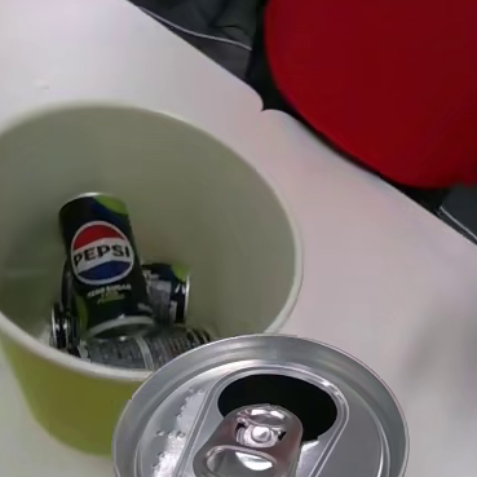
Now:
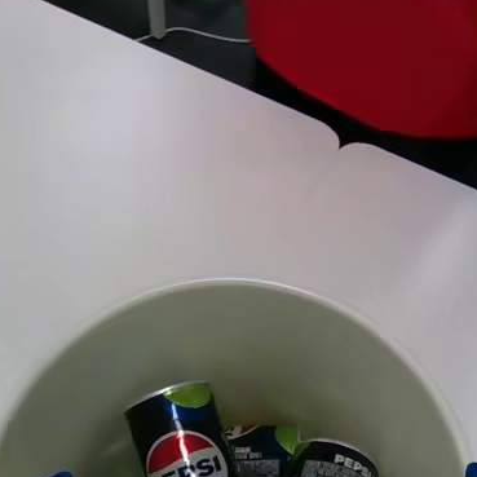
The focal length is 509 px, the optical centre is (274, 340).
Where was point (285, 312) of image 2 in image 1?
[194, 146]
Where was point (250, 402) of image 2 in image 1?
[157, 237]
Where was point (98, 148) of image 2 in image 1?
[53, 56]
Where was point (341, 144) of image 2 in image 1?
[264, 107]
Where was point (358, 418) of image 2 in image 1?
[237, 246]
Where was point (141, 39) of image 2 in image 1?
hidden
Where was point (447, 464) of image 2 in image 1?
[288, 250]
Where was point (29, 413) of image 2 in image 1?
out of view
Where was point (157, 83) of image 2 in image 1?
[114, 19]
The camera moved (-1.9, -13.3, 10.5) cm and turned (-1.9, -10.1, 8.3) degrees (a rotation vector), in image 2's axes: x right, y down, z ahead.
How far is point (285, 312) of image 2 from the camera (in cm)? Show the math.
In image 1: (194, 146)
Lens distortion: small
With the camera's turn undone = (194, 146) rotated by (1.9, 10.1, -8.3) degrees = (255, 137)
Parallax in y = 137 - 312 = -175 px
Pixels from centre = 137 - 340 = -203 px
Depth = (focal length * move down - pixels from centre * move ahead) / parallax = (509 * (-13.3) - (-203) * 10.5) / (-175) = (-6769.7 - (-2131.5)) / (-175) = -4638.2 / (-175) = 26.5 cm
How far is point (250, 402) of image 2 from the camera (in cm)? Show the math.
In image 1: (157, 237)
Lens distortion: small
With the camera's turn undone = (157, 237) rotated by (1.9, 10.1, -8.3) degrees = (233, 234)
Parallax in y = 234 - 402 = -168 px
Pixels from centre = 234 - 340 = -106 px
Depth = (focal length * move down - pixels from centre * move ahead) / parallax = (509 * (-13.3) - (-106) * 10.5) / (-168) = (-6769.7 - (-1113)) / (-168) = -5656.7 / (-168) = 33.7 cm
